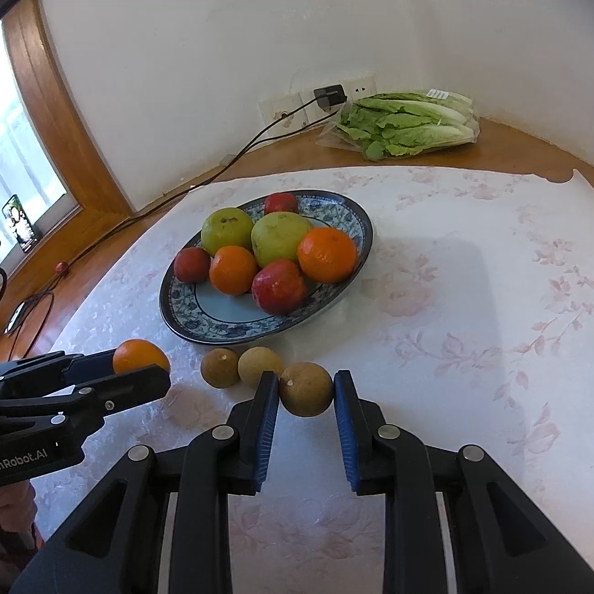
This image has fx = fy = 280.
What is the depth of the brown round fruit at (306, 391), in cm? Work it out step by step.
True size ≈ 2.4 cm
Endpoints: (306, 362), (306, 417)
Size in the image = 417 - 362 = 55 px
Distance = focal length × true size / size in the image = 280 × 2.4 / 55 = 12.2 cm
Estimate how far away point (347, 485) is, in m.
0.108
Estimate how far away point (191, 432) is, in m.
0.143
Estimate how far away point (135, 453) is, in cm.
6.3
